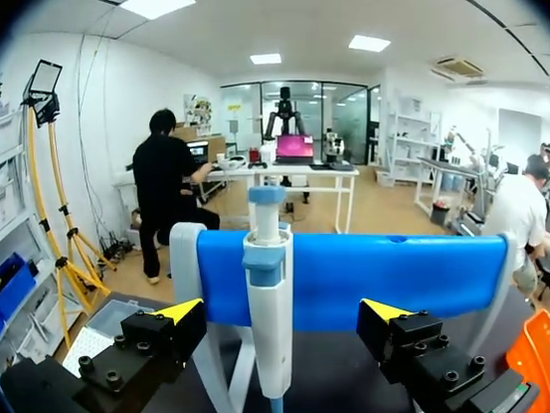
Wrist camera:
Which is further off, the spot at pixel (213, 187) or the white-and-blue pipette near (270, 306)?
spot at pixel (213, 187)

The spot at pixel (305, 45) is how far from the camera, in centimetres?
301.8

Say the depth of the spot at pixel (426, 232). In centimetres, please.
205.4

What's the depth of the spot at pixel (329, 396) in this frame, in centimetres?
20.6

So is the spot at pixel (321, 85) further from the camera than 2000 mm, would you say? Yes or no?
yes

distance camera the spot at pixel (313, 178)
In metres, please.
3.985

